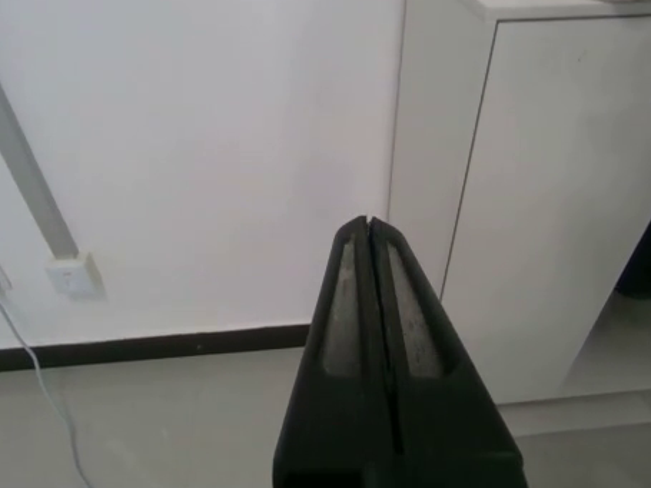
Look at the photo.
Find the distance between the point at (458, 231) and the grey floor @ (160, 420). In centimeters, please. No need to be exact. 65 centimeters.
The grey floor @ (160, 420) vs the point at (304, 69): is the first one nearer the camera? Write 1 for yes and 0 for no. 0
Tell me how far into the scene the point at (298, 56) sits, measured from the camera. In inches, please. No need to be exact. 24 inches.
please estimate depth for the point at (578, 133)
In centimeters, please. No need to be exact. 42 centimeters.
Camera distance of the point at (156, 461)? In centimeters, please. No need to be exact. 79 centimeters.
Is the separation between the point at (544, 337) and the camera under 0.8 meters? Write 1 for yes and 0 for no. 1
